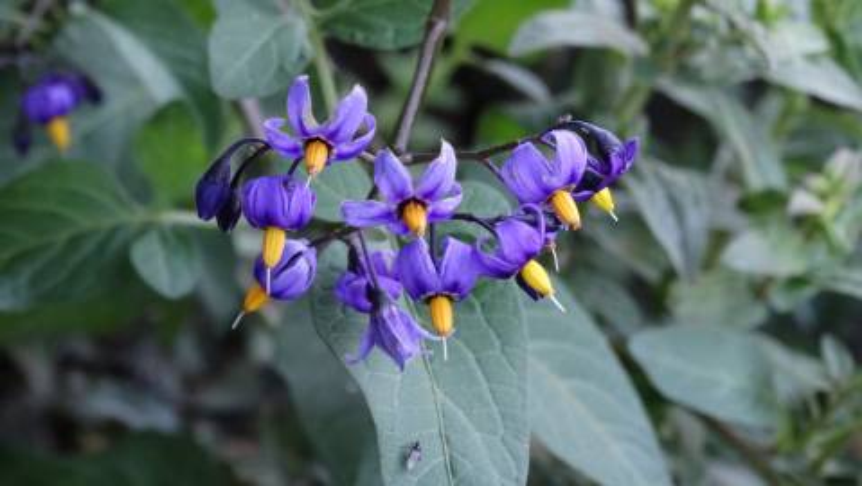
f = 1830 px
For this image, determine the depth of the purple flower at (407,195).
8.9 inches.

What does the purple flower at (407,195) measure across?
0.6 inches.

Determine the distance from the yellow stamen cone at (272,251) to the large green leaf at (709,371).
4.5 inches.

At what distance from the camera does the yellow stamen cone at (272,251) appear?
9.0 inches.

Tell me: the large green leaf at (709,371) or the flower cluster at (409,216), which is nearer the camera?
The flower cluster.

